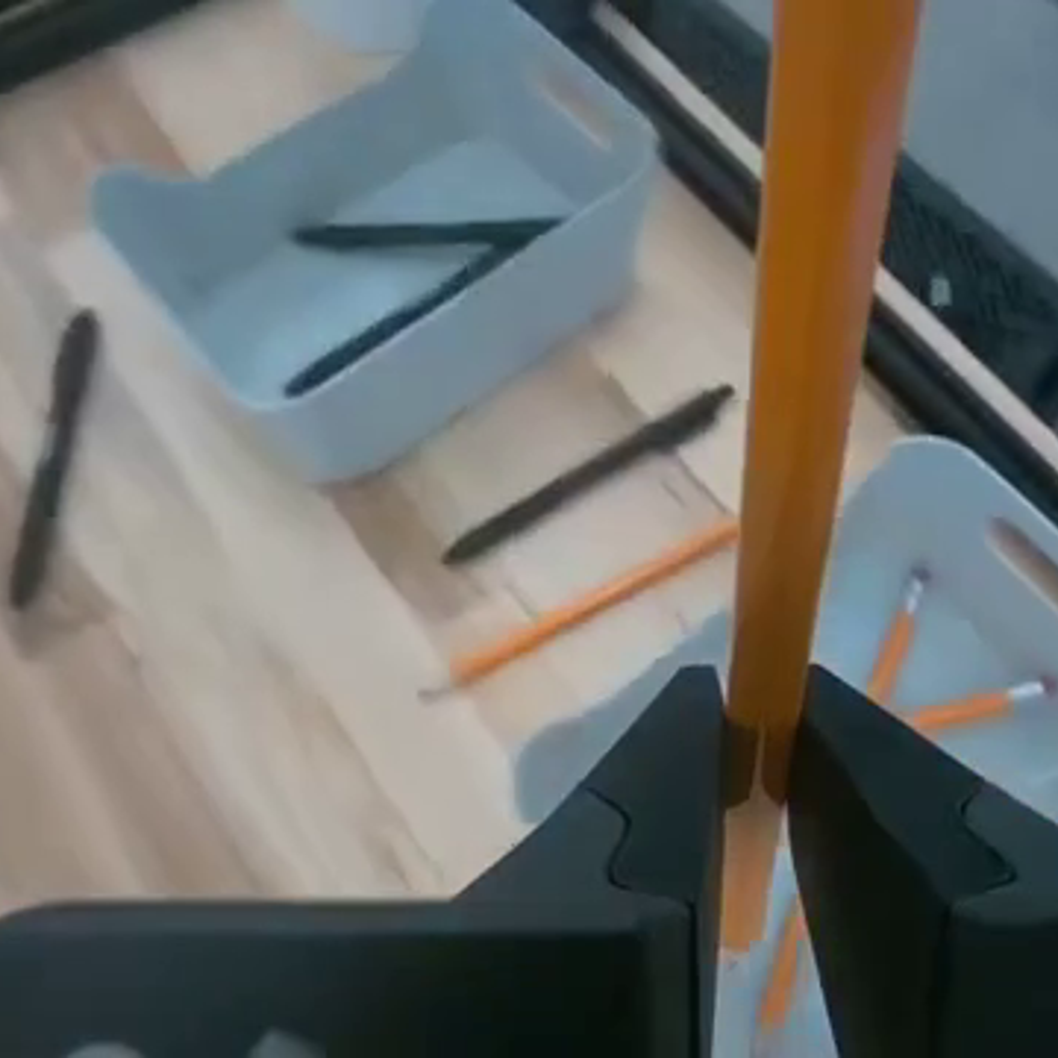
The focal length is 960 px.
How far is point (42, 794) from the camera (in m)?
0.350
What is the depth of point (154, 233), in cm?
39.0
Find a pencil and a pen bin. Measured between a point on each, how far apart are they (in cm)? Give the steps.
Pencil: pixel (489, 659), depth ≈ 37.3 cm
Pen bin: pixel (489, 136), depth ≈ 46.9 cm
Offset in the image plane ≈ 24.5 cm
Depth offset = 46.9 - 37.3 = 9.6 cm
Straight-line distance = sqrt(offset in the image plane^2 + depth offset^2) = sqrt(24.5^2 + 9.6^2) = 26.3 cm
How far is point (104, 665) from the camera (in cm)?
37.0
